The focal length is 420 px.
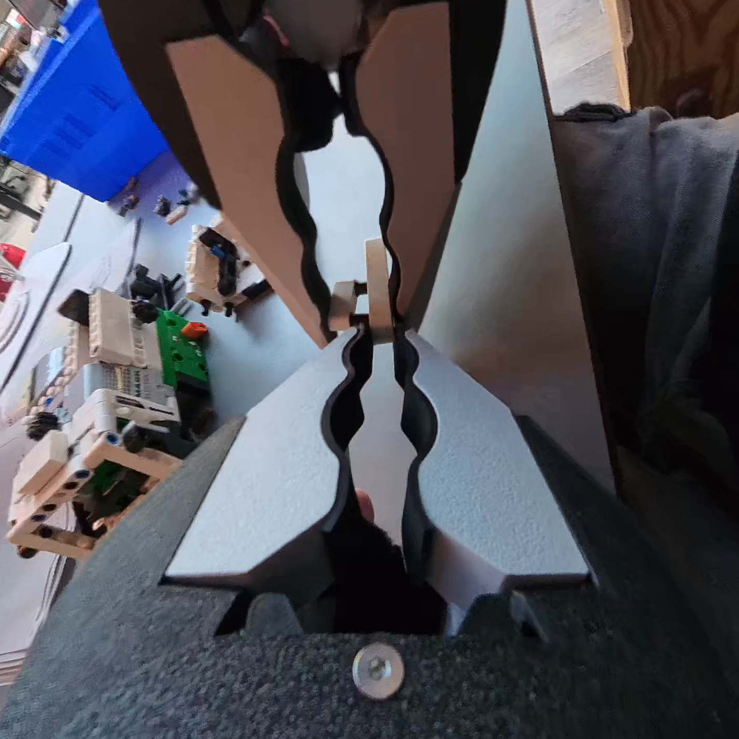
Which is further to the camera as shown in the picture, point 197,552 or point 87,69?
point 87,69

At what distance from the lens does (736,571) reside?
181mm

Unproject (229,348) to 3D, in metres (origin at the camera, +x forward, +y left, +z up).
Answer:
(0.259, 0.085, 0.012)

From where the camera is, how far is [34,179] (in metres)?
4.812

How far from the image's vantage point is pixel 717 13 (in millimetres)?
630

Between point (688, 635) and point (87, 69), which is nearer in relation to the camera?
point (688, 635)

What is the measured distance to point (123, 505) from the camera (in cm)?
20.2

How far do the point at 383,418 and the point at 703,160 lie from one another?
0.864ft

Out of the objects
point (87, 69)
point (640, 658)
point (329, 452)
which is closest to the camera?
point (640, 658)

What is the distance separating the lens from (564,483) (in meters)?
0.078

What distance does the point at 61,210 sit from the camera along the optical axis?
0.647 meters

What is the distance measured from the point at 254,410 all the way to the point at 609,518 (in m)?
0.077

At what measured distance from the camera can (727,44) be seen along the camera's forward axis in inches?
26.25

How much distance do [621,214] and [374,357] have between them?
20.5 centimetres

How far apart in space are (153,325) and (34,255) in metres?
0.553

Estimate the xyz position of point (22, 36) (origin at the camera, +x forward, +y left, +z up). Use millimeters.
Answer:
(4084, 3184, 3051)

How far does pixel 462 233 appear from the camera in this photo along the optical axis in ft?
0.605

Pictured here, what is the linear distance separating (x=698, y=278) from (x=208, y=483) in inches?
10.92

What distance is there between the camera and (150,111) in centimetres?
11.4

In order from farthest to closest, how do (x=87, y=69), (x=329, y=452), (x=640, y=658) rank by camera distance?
1. (x=87, y=69)
2. (x=329, y=452)
3. (x=640, y=658)

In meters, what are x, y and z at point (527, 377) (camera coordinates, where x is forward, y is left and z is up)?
(0.144, -0.055, -0.003)

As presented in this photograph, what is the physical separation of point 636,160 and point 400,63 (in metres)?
0.245

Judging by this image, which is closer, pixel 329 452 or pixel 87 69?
pixel 329 452
